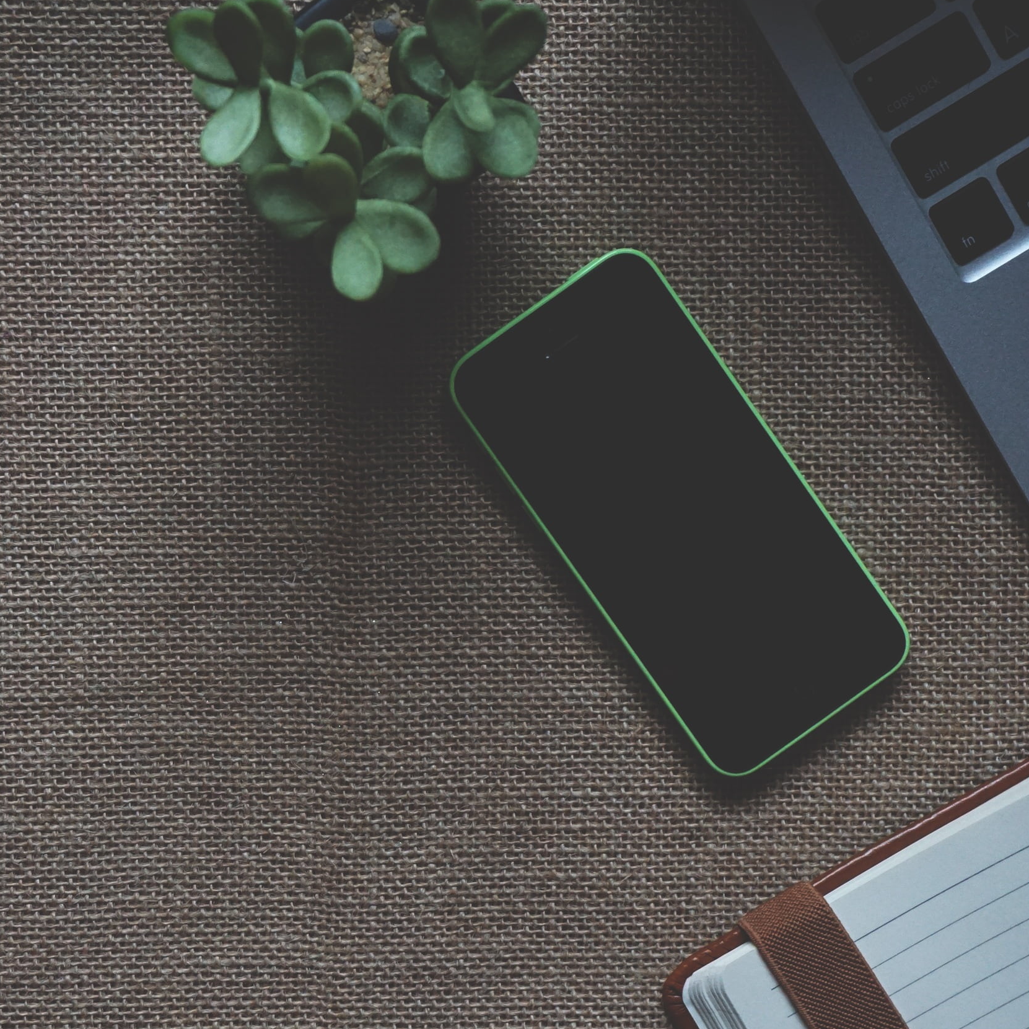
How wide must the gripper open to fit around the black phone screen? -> 5.9cm.
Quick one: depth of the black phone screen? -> 39.6cm.
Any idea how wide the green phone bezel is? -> 6.0cm.
